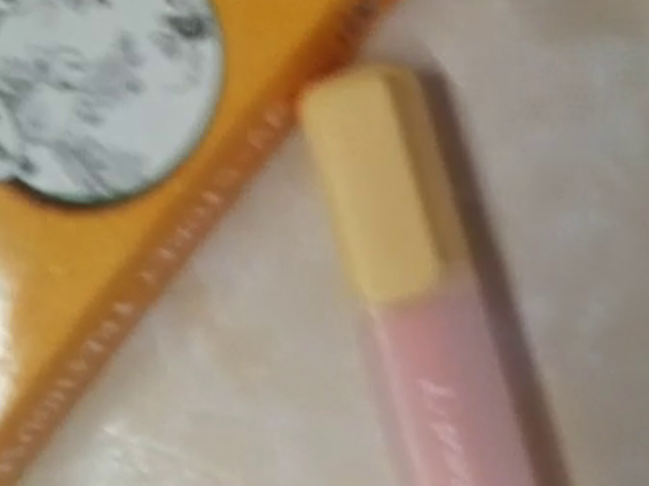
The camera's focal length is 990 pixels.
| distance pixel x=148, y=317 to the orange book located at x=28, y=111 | 47mm |
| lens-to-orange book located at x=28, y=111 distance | 187mm |
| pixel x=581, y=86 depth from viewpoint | 182mm |
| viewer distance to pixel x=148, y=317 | 198mm |
